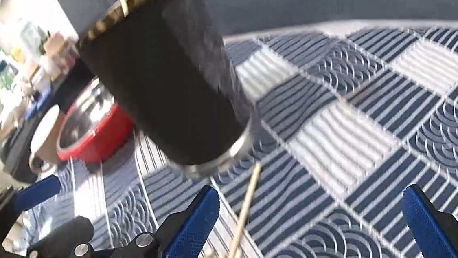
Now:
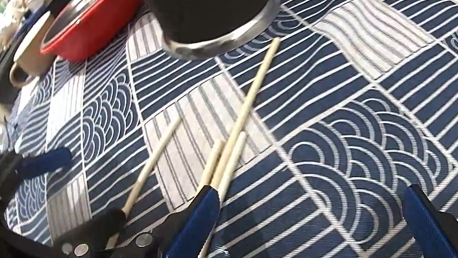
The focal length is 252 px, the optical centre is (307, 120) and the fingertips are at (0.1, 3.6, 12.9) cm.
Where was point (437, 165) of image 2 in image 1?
out of view
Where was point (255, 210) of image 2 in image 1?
out of view
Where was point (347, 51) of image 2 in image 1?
[316, 173]
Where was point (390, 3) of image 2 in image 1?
[358, 107]
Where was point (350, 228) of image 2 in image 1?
out of view
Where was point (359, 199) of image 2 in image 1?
out of view
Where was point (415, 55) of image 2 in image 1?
[378, 165]
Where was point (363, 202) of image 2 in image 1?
out of view
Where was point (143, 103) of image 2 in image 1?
[158, 216]
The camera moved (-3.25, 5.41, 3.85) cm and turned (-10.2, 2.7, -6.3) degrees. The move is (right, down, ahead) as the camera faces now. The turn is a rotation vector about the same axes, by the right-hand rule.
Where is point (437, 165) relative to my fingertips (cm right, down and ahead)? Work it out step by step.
In image 1: out of view, so can't triangulate
Depth ≈ 12.6 cm
Right of the camera ≈ 7.3 cm
Down from the camera ≈ 2.5 cm
From the fingertips = (right, down, depth) - fingertips = (7.3, 2.5, 12.6) - (0.1, 3.6, 12.9) = (7.2, -1.1, -0.3) cm
Is that point where the fingertips would close? no
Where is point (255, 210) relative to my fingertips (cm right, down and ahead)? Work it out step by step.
In image 1: out of view, so can't triangulate
Depth ≈ 12.3 cm
Right of the camera ≈ -2.7 cm
Down from the camera ≈ 4.7 cm
From the fingertips = (right, down, depth) - fingertips = (-2.7, 4.7, 12.3) - (0.1, 3.6, 12.9) = (-2.8, 1.1, -0.6) cm
Is that point where the fingertips would close? maybe
